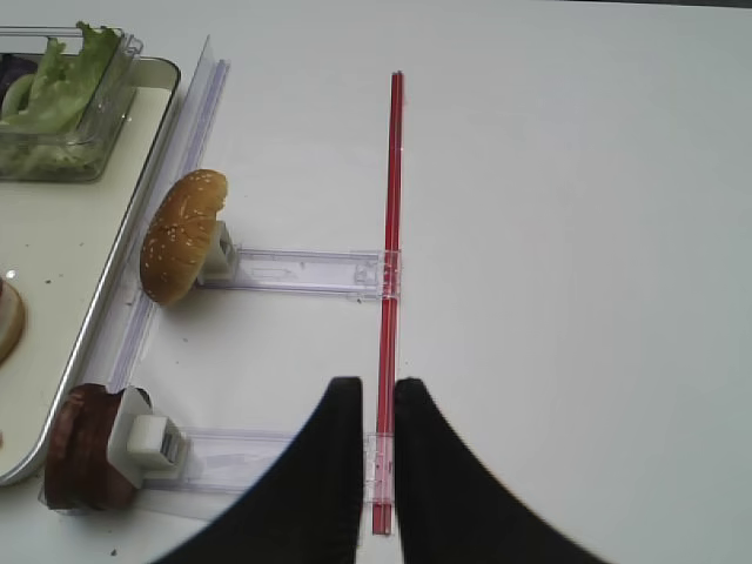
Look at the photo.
Q1. What translation of the gripper, in its own frame, lands the fingertips on the red strip?
A1. 0.005 metres to the right, 0.141 metres down and 0.186 metres forward, relative to the hand.

